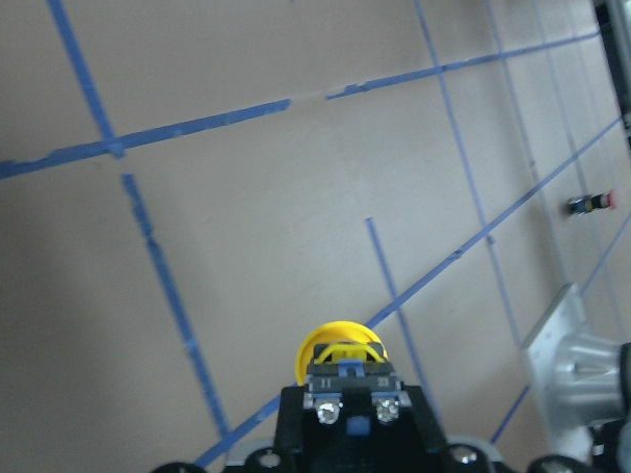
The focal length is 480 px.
The z-distance from the camera to point (78, 81) is 36.0 cm.
Point (124, 99) sits 38.7 cm from the camera.
Between point (423, 323) and point (335, 462), the one that comes first in depth is point (335, 462).
The range from the camera to point (224, 194) is 44.8 cm.
Point (310, 285) sits deeper in the scene than point (211, 456), by 12.3 cm.
